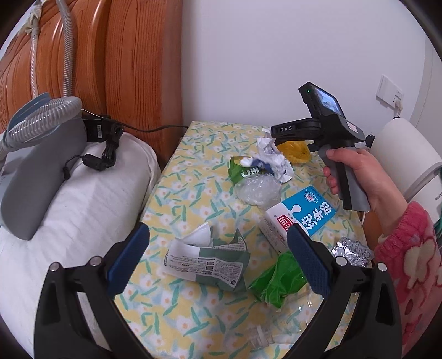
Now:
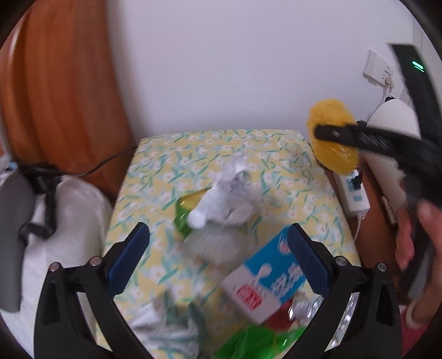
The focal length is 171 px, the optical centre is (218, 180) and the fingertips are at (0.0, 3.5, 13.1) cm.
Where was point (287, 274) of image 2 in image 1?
[312, 214]
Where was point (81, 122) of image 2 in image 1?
[157, 89]
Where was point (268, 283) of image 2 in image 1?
[299, 217]
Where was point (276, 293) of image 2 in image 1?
[306, 225]
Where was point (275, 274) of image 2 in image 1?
[303, 213]
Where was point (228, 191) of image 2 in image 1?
[270, 154]
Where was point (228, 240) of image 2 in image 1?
[267, 191]
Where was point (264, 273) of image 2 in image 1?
[296, 210]
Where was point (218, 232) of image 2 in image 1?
[260, 184]
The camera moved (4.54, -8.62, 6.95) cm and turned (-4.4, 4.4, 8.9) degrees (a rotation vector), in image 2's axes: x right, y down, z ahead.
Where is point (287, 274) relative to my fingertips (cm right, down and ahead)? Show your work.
In image 1: (312, 214)
Lens distortion: too large to triangulate
Depth by eye ≈ 14.8 cm
Right of the camera ≈ 7.3 cm
Down from the camera ≈ 9.9 cm
Offset = (right, down, depth) - fingertips = (7.3, 9.9, 14.8) - (0.0, 3.5, 13.1) = (7.3, 6.4, 1.7) cm
If I closed now, would that point be between the fingertips? no
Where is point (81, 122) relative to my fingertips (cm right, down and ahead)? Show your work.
In image 1: (157, 89)
Lens distortion: too large to triangulate
Depth by eye ≈ 18.4 cm
Right of the camera ≈ -20.7 cm
Down from the camera ≈ -8.6 cm
Offset = (right, down, depth) - fingertips = (-20.7, -8.6, 18.4) - (0.0, 3.5, 13.1) = (-20.7, -12.1, 5.3) cm
If I closed now, would that point be between the fingertips? no
